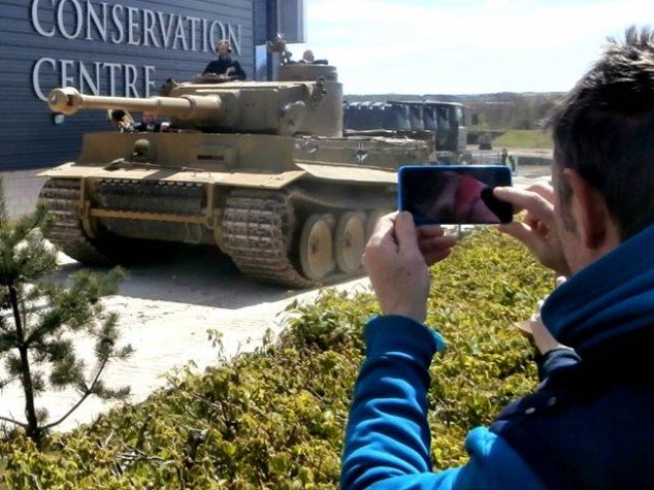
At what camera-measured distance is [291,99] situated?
490 inches

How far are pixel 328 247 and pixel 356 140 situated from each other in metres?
1.79

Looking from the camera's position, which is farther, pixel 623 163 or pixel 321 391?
pixel 321 391

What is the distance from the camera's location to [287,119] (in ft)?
40.0

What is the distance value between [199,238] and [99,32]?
10.7 m

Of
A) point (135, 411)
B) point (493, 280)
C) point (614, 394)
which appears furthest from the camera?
point (493, 280)

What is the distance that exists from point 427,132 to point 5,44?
7907 mm

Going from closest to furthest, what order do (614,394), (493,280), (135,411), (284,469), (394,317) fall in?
(614,394), (394,317), (284,469), (135,411), (493,280)

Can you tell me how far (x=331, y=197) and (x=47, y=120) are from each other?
31.3 ft

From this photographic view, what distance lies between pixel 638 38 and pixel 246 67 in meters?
24.6

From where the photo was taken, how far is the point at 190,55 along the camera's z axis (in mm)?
23494

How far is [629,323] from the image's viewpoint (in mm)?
1217

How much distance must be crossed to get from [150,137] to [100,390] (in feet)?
25.3

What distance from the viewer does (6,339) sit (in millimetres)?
4245

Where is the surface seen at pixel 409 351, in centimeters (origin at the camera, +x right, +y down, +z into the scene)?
(13, 17, 164)

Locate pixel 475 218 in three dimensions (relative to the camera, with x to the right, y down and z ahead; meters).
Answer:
(0.28, -0.05, 1.93)

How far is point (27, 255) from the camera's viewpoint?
4.26 m

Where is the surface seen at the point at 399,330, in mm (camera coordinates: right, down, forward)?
(120, 142, 1664)

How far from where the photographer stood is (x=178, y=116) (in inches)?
460

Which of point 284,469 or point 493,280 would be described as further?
point 493,280

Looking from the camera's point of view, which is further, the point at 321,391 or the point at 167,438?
the point at 321,391

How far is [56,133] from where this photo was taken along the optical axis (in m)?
19.5

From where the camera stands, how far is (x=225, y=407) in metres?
3.87
